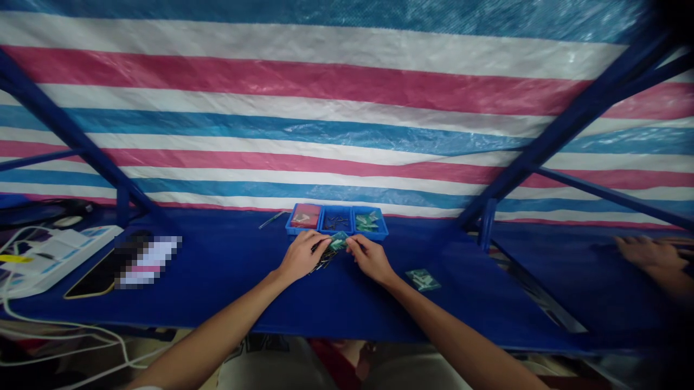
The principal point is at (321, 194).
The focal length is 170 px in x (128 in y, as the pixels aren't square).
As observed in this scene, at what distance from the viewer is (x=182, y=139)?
0.481m

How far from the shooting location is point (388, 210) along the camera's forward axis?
1.987 ft

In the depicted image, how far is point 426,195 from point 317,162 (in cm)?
38.3

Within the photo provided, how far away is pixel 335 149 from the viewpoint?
0.480 metres

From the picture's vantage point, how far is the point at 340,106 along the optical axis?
15.20 inches

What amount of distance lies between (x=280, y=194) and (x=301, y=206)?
0.314ft

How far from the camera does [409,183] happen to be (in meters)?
0.539

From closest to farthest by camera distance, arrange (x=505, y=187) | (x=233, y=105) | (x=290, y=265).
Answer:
(x=290, y=265)
(x=233, y=105)
(x=505, y=187)

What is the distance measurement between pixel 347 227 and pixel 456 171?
0.387 m

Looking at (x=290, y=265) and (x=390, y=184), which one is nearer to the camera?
(x=290, y=265)

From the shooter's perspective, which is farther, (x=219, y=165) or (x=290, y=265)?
(x=219, y=165)

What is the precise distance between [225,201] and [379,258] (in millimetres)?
558

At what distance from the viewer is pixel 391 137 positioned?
43.3 cm

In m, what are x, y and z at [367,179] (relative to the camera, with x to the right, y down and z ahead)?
(0.150, -0.065, 0.548)

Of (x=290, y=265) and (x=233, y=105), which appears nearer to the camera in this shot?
(x=290, y=265)

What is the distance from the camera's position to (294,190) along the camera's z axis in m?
0.595

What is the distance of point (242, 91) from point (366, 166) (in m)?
0.395

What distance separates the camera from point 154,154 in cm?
50.2

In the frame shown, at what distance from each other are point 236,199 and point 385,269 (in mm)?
542

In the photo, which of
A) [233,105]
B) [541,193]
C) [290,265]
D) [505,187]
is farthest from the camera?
[541,193]

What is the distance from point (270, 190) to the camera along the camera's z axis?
23.31 inches

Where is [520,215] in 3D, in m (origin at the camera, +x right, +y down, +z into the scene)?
(0.716, 0.100, 0.610)

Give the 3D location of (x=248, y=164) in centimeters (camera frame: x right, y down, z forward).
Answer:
(-23.2, -12.8, 54.0)
